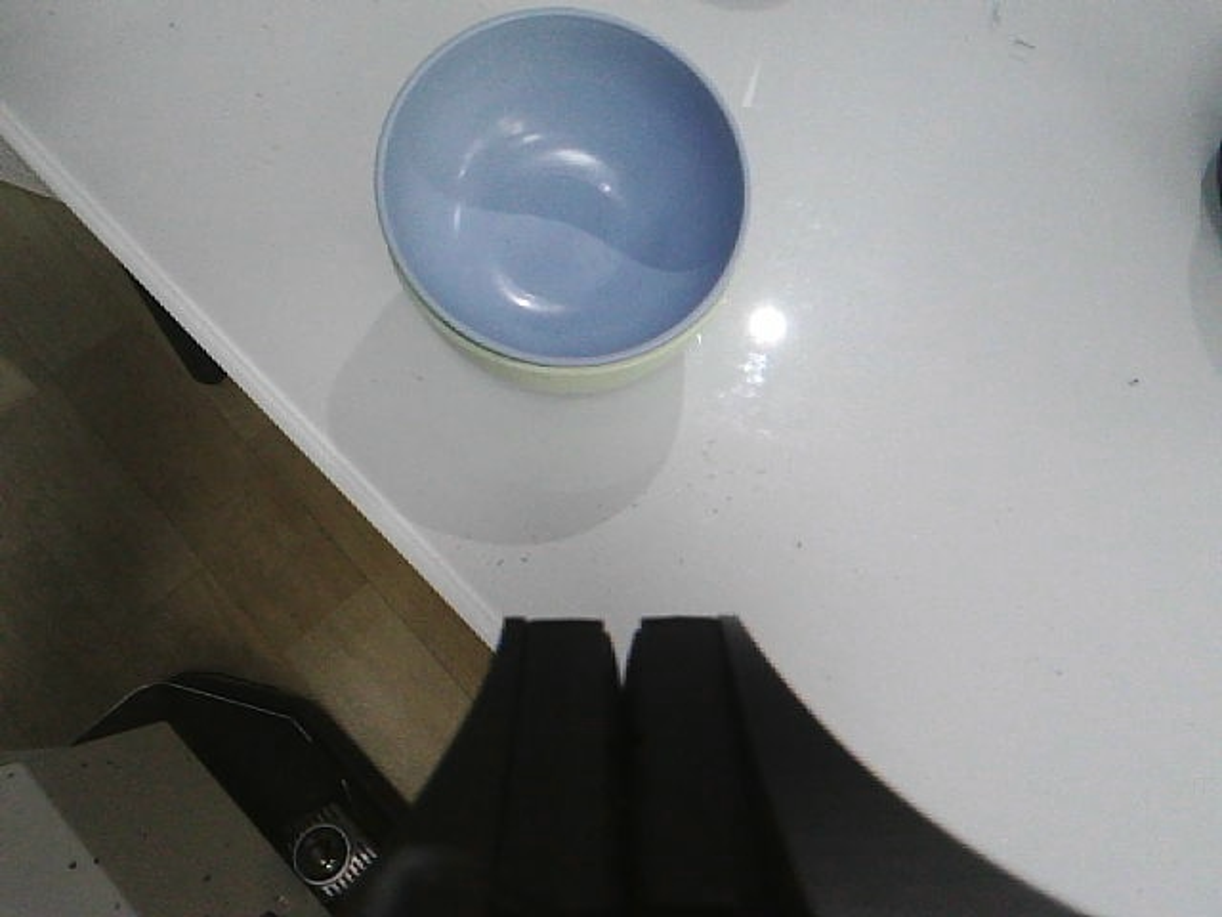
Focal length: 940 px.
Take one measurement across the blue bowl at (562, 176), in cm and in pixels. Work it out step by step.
True span ≈ 13.3 cm
Edges: (377, 188), (745, 188)
Span in the image = 745 − 377 = 368 px
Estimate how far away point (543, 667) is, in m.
0.103
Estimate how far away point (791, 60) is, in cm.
46.9
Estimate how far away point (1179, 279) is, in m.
0.427
